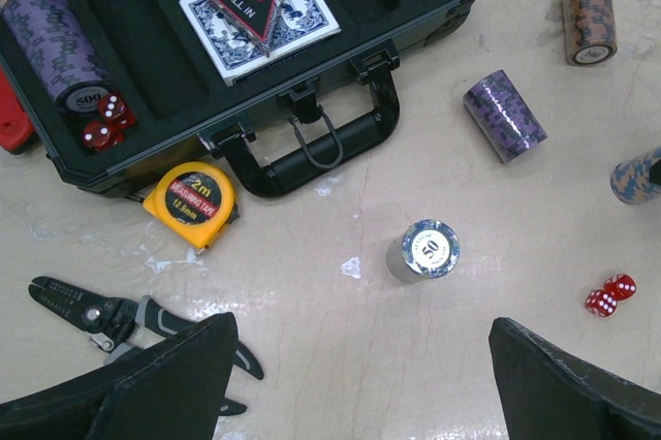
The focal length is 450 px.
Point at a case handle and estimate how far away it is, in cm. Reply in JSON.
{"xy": [271, 181], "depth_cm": 33.3}
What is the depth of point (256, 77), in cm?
30.7
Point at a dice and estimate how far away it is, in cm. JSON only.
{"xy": [100, 136], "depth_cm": 29.7}
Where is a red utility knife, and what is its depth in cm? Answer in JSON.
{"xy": [3, 118], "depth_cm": 31.3}
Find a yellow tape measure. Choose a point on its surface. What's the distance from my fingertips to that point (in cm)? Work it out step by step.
Where the fingertips would meet: at (362, 323), depth: about 14.8 cm
Yellow tape measure: at (191, 200), depth: about 32.6 cm
Forward = object depth - fingertip depth = 32.6 - 14.8 = 17.8 cm
Right of the fingertips: about -13.4 cm
Down from the fingertips: about -6.0 cm
Total distance = sqrt(forward^2 + right^2 + down^2) = sqrt(17.8^2 + (-13.4)^2 + (-6.0)^2) = 23.1 cm
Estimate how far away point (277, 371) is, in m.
0.339
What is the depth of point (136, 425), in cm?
8.7
